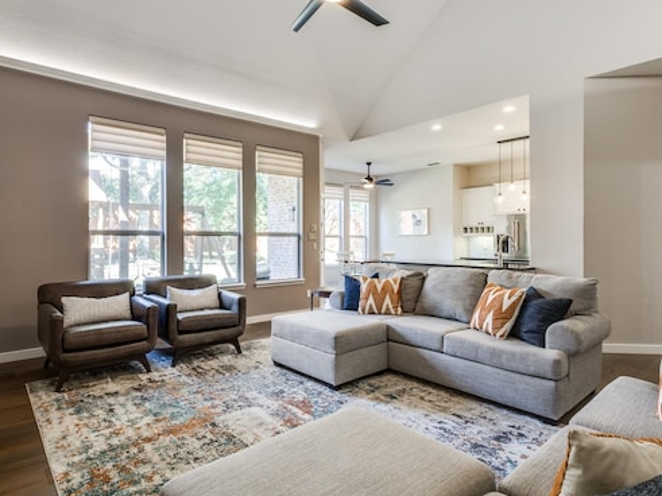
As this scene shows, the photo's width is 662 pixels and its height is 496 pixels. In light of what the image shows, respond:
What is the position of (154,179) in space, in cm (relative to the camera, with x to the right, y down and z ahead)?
(-214, -82, 484)

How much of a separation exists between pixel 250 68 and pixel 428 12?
2340 mm

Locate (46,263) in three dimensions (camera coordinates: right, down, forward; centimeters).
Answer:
(-290, 16, 405)

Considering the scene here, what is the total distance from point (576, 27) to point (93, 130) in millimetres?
5188

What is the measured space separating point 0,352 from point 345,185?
255 inches

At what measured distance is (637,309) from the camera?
14.8 ft

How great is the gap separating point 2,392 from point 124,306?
3.56ft

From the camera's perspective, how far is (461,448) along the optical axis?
239 cm

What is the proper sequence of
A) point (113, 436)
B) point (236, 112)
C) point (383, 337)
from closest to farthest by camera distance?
point (113, 436) < point (383, 337) < point (236, 112)

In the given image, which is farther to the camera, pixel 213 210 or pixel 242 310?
pixel 213 210

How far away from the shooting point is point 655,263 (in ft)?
14.7

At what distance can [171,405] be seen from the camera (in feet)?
9.61

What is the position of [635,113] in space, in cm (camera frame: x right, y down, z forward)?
(319, -141, 441)

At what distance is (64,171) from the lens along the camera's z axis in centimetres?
413

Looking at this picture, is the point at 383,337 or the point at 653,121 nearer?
the point at 383,337

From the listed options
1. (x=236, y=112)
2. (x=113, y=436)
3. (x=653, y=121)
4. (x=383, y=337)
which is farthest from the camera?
(x=236, y=112)

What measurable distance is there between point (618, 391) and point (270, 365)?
266cm

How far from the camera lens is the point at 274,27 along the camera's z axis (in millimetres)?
4579

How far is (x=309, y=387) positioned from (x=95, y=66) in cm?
392

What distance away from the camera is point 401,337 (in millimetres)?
3532

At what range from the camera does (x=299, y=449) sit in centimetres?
150

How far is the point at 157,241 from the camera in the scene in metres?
4.87

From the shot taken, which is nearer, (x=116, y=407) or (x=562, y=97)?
(x=116, y=407)
